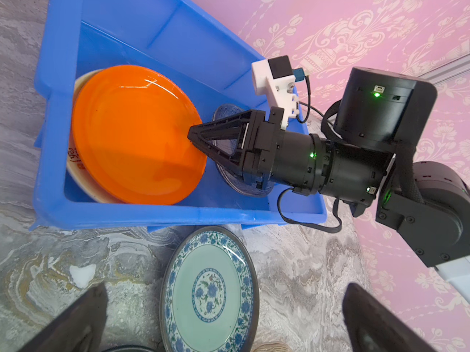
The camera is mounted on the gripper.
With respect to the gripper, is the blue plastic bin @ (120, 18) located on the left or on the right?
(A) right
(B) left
B
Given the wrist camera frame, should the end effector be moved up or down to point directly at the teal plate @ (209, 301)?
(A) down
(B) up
A
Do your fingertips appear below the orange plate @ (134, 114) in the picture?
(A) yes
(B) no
A
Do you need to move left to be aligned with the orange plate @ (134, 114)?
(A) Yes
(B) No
A
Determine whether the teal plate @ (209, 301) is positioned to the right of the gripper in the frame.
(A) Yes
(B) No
B
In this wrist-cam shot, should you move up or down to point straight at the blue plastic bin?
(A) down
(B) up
B
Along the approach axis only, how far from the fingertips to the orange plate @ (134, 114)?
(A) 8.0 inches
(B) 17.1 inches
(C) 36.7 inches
A
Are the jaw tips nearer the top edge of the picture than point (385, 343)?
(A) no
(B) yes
B
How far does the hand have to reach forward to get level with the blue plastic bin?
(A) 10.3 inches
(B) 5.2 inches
A
